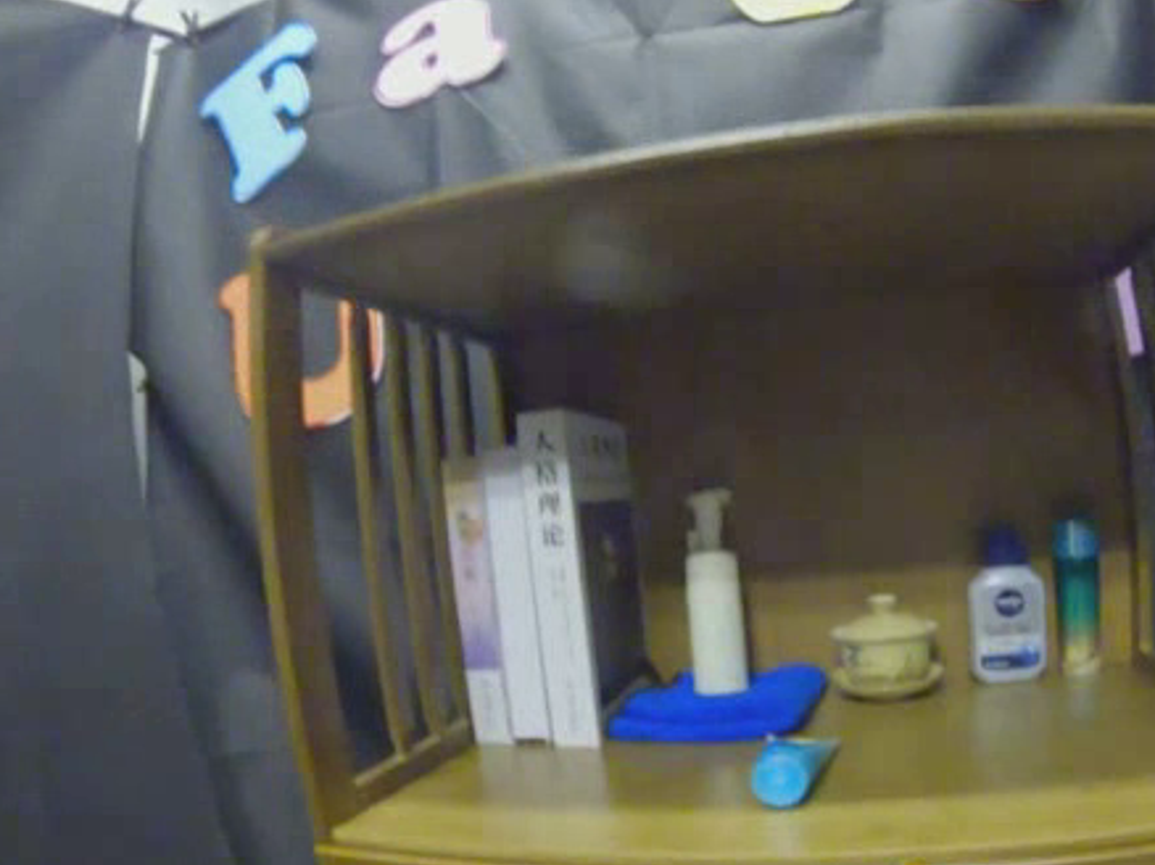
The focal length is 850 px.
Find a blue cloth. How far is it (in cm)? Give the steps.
Location: (668, 715)
Edge pixels: (614, 718), (821, 697)
Apparent size = sqrt((821 - 614)^2 + (718 - 697)^2) = 208 px
True size: about 15.4 cm
Depth = focal length * true size / apparent size = 850 * 15.4 / 208 = 62.9 cm
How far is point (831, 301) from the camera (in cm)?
67.3
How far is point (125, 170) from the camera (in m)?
1.023
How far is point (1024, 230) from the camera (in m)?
0.488
